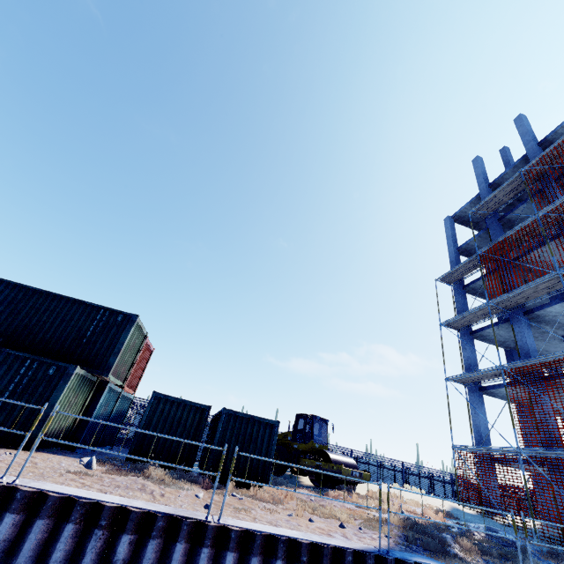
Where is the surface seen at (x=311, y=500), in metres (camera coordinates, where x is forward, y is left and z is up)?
(10.03, -1.05, -7.76)

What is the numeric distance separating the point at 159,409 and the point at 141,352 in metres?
4.27

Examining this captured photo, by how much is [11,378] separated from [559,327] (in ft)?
89.8

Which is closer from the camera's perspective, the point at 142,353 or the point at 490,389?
the point at 142,353

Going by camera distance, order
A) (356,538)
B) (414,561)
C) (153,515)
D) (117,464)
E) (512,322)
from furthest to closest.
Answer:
(512,322)
(117,464)
(356,538)
(414,561)
(153,515)

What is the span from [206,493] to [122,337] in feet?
21.5

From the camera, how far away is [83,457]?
28.9 ft

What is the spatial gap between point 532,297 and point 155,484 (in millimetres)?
20332

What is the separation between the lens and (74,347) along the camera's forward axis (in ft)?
35.4

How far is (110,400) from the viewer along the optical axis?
12.5 metres

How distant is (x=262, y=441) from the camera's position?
448 inches

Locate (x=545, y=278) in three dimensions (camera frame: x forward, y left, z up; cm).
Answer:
(1480, -1380, 16)

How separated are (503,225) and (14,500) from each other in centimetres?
2870

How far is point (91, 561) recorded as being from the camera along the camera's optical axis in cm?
500

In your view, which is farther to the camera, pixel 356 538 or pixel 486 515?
pixel 486 515

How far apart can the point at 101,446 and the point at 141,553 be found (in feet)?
33.9

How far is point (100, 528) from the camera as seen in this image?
5.20 metres

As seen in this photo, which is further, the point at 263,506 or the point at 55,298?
the point at 55,298

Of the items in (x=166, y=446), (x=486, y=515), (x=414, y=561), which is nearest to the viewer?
(x=414, y=561)

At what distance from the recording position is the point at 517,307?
56.4 feet

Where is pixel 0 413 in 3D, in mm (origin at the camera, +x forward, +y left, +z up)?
(8352, 8339, -3902)

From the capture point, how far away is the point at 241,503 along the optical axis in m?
8.13

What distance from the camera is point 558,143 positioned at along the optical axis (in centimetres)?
1633
